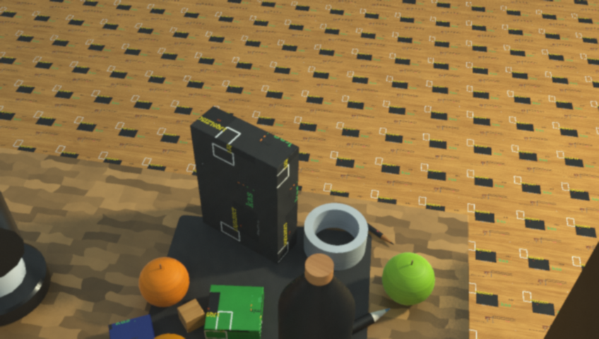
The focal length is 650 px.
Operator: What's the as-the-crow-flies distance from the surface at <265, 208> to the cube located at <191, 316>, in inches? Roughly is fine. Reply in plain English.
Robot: Straight-line distance, the surface at <265, 208> to the cube located at <191, 316>: 8 in.
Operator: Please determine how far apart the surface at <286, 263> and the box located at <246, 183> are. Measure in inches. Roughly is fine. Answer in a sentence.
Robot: The segment joining the surface at <286, 263> and the box located at <246, 183> has a length of 7 in.
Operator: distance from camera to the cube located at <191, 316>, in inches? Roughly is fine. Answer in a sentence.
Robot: The cube located at <191, 316> has a depth from the camera of 37 in.
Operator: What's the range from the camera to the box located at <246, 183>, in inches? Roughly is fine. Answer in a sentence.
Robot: Along the camera's viewing axis, the box located at <246, 183> is 38 in out.
